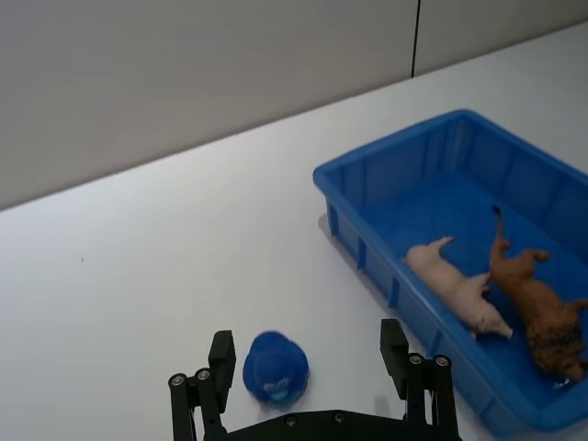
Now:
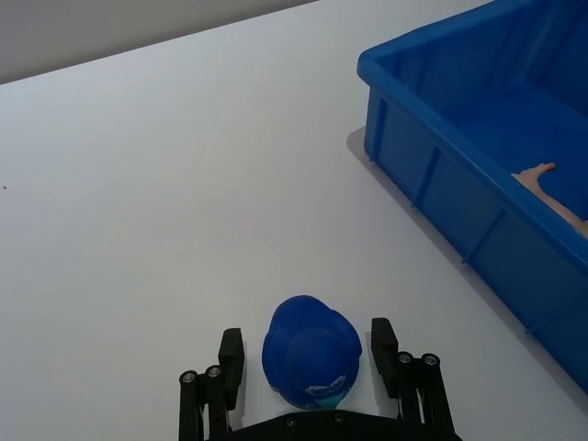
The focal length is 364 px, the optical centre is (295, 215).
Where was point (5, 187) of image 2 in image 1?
[84, 258]
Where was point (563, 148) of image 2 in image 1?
[475, 224]
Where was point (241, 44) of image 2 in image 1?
[249, 148]
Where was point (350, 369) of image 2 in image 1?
[294, 375]
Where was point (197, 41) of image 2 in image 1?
[217, 147]
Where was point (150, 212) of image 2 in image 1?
[178, 275]
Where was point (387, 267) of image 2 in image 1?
[336, 313]
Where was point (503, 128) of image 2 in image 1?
[433, 209]
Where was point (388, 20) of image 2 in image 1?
[360, 125]
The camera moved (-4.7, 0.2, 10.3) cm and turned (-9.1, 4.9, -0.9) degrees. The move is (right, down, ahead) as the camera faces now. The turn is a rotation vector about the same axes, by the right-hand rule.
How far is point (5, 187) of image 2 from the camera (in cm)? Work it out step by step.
Same point in image 1: (84, 258)
Lens distortion: small
With the camera's turn undone = (84, 258) rotated by (9.1, -4.9, 0.9) degrees = (41, 197)
Disparity in x = 41 - 5 = 36 px
Pixels from centre = 41 - 295 = -254 px
Depth = (focal length * move right - pixels from centre * move ahead) / disparity = (364 * (-4.7) - (-254) * 10.3) / 36 = (-1710.8 - (-2616.2)) / 36 = 905.4 / 36 = 25.1 cm
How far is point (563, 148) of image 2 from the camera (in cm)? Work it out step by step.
Same point in image 1: (475, 224)
Lens distortion: small
With the camera's turn undone = (475, 224) rotated by (9.1, -4.9, 0.9) degrees = (439, 169)
Disparity in x = 439 - 563 = -124 px
Pixels from centre = 439 - 295 = 144 px
Depth = (focal length * move right - pixels from centre * move ahead) / disparity = (364 * (-4.7) - 144 * 10.3) / (-124) = (-1710.8 - 1483.2) / (-124) = -3194 / (-124) = 25.8 cm
